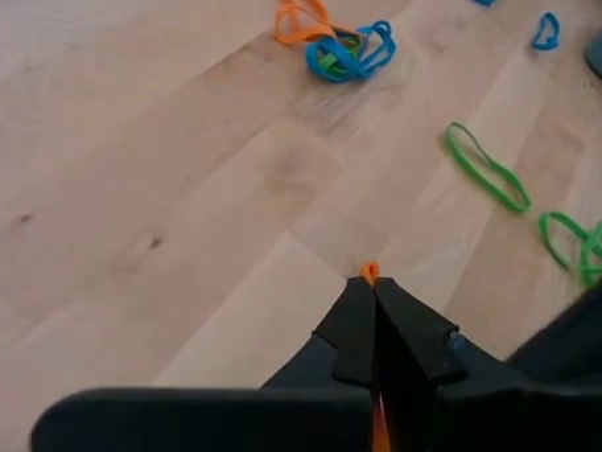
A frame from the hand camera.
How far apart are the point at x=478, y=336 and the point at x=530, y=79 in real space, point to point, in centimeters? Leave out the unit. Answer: 25.1
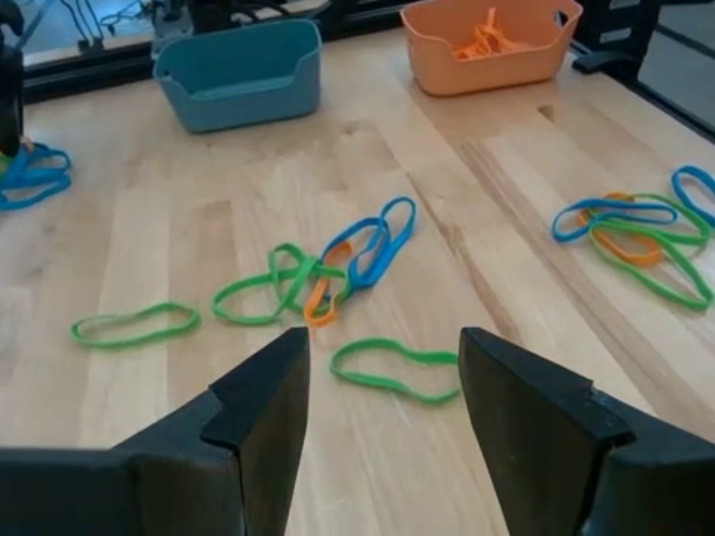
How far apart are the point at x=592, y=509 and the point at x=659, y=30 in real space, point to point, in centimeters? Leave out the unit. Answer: 307.6
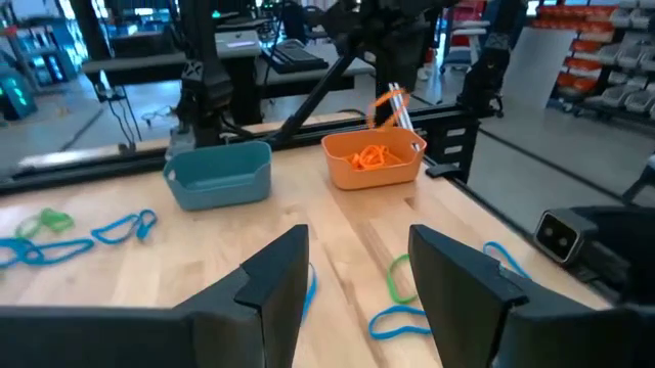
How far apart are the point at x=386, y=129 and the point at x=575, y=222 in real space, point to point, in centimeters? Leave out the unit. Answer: 31.5
